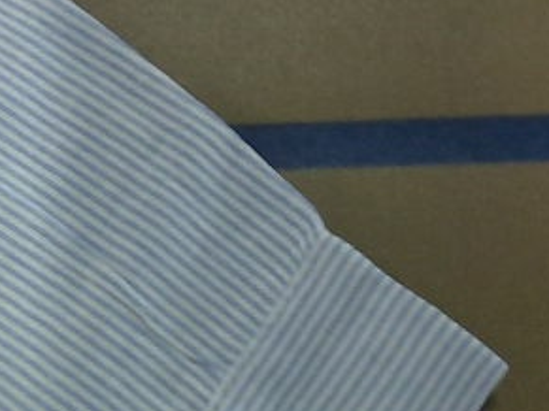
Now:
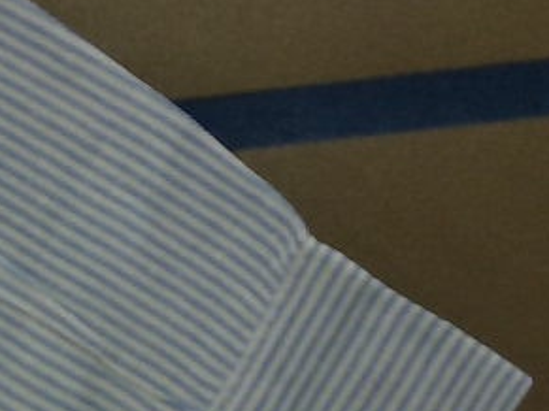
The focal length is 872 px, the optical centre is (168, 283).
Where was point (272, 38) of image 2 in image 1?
[305, 82]
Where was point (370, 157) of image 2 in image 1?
[379, 183]
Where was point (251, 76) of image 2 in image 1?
[285, 110]
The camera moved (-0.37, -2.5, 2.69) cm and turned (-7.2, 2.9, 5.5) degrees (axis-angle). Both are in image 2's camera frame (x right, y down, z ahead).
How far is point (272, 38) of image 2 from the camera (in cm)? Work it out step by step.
In image 1: (305, 82)
Lens distortion: small
Corrected for the turn = (305, 82) rotated by (7.2, -2.9, -5.5) degrees = (239, -46)
Disparity in y = -46 - 38 = -84 px
Pixels from centre = -46 - 283 = -329 px
Depth = (focal length · move down - pixels from centre · move ahead) / disparity = (872 · (-2.5) - (-329) · 2.69) / (-84) = (-2180 - (-885.01)) / (-84) = -1294.99 / (-84) = 15.4 cm
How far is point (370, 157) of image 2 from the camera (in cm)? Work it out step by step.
In image 1: (379, 183)
Lens distortion: small
Corrected for the turn = (379, 183) rotated by (7.2, -2.9, -5.5) degrees = (321, 53)
Disparity in y = 53 - 157 = -104 px
Pixels from centre = 53 - 283 = -230 px
Depth = (focal length · move down - pixels from centre · move ahead) / disparity = (872 · (-2.5) - (-230) · 2.69) / (-104) = (-2180 - (-618.7)) / (-104) = -1561.3 / (-104) = 15.0 cm
